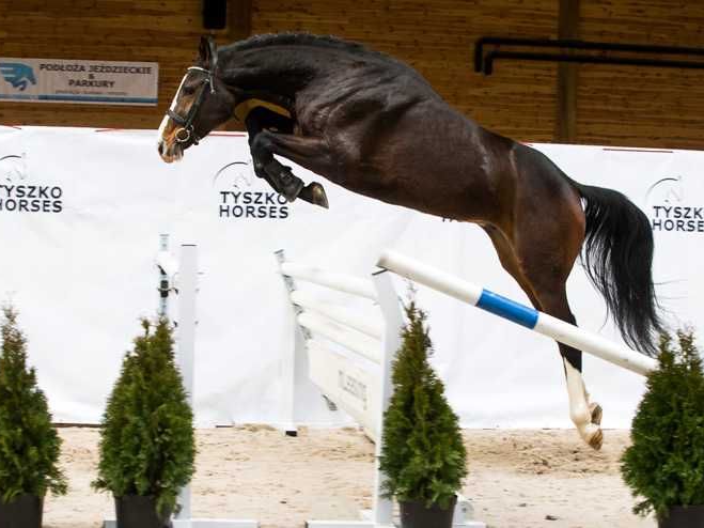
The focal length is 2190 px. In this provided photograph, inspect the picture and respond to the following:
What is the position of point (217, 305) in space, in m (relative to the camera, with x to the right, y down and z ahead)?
(-0.77, 0.24, 12.50)

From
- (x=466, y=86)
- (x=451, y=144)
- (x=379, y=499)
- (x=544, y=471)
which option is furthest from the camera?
(x=466, y=86)

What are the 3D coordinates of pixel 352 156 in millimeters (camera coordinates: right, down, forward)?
(0, -438, 8914)

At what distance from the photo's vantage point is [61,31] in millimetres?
21409

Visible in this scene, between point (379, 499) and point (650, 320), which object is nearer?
point (379, 499)

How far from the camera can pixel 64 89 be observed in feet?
70.2

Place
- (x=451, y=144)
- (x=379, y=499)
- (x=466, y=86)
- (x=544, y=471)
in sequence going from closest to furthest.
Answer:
(x=379, y=499) < (x=451, y=144) < (x=544, y=471) < (x=466, y=86)

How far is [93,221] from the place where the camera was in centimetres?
1241

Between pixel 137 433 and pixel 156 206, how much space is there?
210 inches

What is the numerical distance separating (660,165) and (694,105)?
10.6 meters

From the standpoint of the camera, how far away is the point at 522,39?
2249 cm

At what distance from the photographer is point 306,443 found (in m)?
12.0

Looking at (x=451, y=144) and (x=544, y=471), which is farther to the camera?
(x=544, y=471)

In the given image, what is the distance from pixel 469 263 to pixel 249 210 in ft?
4.45

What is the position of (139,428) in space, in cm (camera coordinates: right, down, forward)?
(-70, 54, 720)

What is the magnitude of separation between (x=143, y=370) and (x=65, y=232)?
5092 millimetres

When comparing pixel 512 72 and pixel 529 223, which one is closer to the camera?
pixel 529 223

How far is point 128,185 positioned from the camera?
1247 cm

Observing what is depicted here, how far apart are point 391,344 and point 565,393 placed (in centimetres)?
564

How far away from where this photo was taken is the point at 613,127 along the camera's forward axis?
23216 millimetres

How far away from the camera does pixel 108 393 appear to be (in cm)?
1216

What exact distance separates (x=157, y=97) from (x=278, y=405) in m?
9.53

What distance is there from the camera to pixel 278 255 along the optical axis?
12084mm
